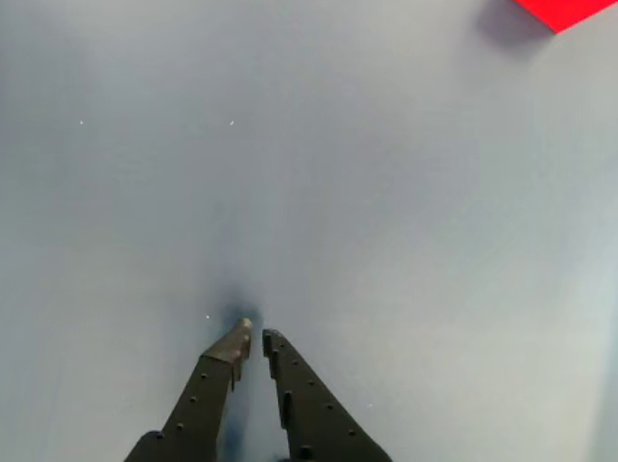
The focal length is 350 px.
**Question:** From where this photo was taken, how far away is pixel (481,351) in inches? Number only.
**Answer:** 7

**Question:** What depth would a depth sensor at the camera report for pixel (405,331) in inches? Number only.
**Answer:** 7

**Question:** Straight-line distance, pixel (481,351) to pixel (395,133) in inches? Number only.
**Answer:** 4

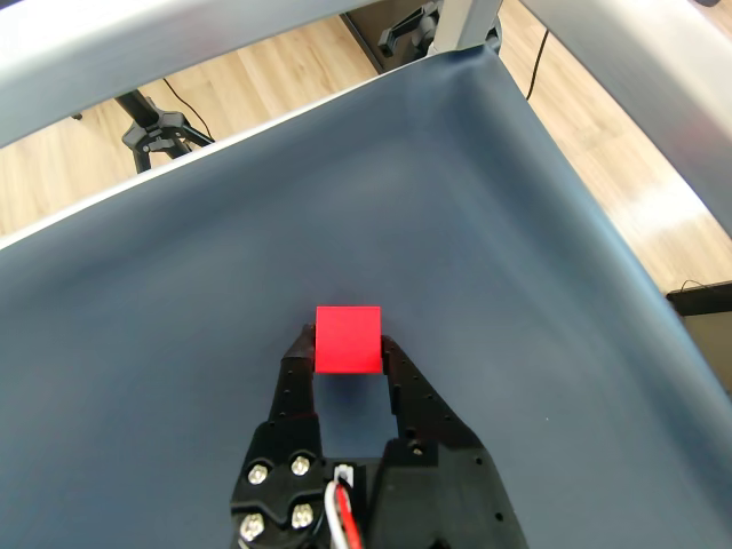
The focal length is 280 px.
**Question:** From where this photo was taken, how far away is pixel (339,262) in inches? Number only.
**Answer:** 6

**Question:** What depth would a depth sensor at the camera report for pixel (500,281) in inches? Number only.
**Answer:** 6

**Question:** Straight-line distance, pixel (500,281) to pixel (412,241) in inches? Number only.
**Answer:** 2

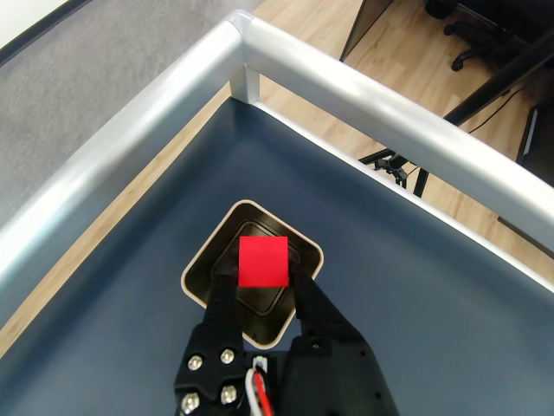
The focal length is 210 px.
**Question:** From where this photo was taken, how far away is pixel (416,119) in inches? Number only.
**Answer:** 6

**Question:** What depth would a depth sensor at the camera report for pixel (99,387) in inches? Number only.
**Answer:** 7

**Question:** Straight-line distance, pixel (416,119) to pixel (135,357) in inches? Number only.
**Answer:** 11

